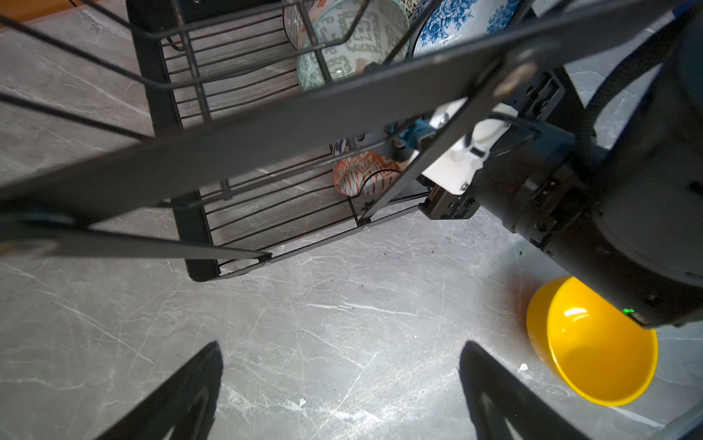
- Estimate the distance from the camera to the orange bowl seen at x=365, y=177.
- 0.278 meters.
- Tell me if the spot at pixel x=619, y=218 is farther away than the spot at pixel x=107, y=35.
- No.
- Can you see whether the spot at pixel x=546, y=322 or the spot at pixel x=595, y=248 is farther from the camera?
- The spot at pixel x=546, y=322.
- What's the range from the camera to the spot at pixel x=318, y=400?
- 0.257 meters.
